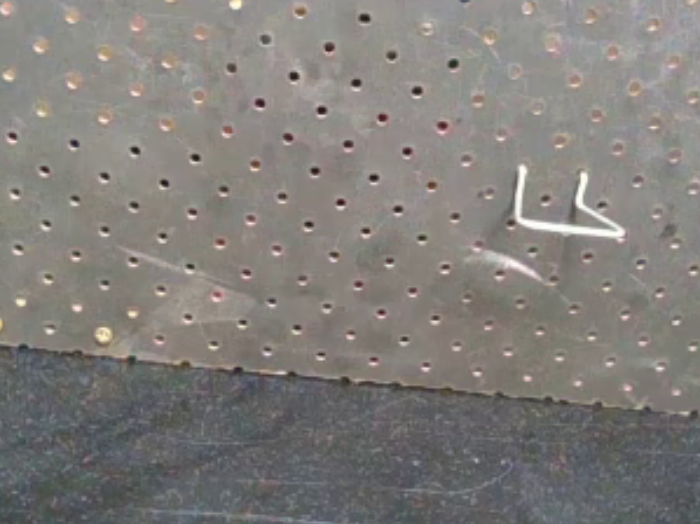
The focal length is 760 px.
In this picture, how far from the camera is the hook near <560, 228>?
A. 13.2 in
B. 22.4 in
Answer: A
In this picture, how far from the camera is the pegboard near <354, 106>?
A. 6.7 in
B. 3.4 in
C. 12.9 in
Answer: C
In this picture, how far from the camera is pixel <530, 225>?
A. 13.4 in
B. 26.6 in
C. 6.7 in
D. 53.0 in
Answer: A
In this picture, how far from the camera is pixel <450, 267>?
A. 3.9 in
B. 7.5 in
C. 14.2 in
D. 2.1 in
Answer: C
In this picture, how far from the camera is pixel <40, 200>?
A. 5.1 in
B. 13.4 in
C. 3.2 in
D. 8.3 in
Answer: B
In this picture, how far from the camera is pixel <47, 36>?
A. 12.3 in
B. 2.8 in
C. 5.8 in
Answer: A
